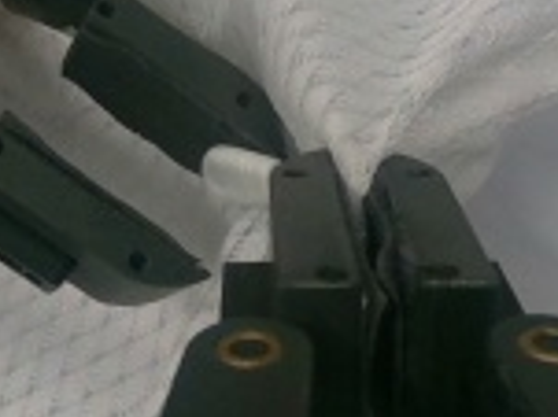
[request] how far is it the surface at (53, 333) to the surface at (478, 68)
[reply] 10cm
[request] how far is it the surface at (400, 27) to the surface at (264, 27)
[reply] 3cm
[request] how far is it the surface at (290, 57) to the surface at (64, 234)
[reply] 5cm
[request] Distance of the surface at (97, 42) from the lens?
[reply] 13cm
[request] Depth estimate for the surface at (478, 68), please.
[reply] 13cm
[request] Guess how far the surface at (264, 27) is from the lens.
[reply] 14cm
